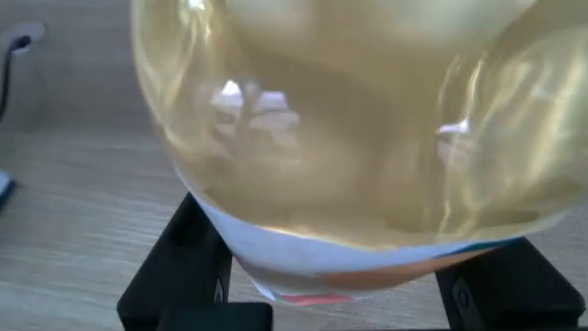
What's the straight distance from point x=109, y=42 over to point x=351, y=324 (inches)? 16.0
What's the as-the-crow-flies distance from point x=38, y=98 to point x=93, y=213 (inches)? 6.9
From where the camera stands, is point x=38, y=98 or point x=351, y=324 closer? point x=351, y=324
